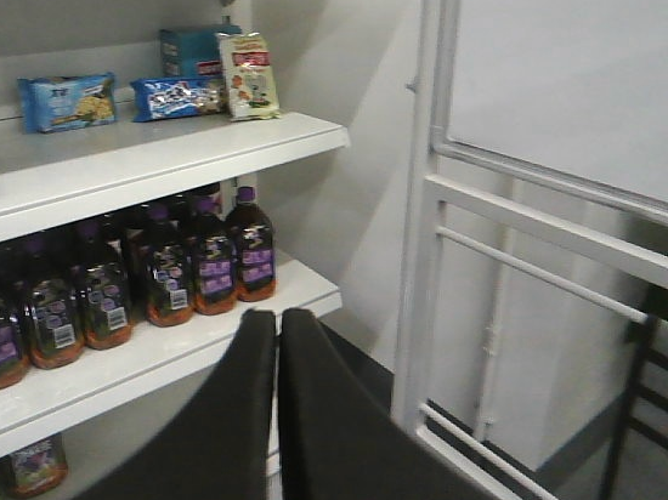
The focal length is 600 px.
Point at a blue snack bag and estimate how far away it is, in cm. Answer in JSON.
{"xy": [58, 103], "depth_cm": 99.1}
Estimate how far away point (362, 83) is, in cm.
122.9
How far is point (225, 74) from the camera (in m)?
1.049
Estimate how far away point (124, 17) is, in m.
1.105
